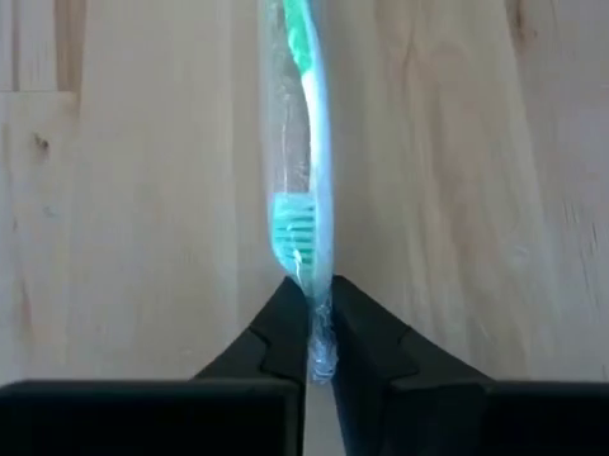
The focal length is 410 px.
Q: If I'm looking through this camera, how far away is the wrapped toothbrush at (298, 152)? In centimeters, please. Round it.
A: It's roughly 11 centimeters from the lens.
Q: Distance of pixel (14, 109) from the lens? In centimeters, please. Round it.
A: I'd say 10 centimeters.
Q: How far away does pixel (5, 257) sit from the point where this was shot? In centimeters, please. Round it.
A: Maybe 9 centimeters.
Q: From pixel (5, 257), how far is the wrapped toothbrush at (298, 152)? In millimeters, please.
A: Roughly 77 millimeters.
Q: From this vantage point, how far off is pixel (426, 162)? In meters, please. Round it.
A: Approximately 0.11 meters.
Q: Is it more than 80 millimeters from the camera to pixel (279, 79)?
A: yes
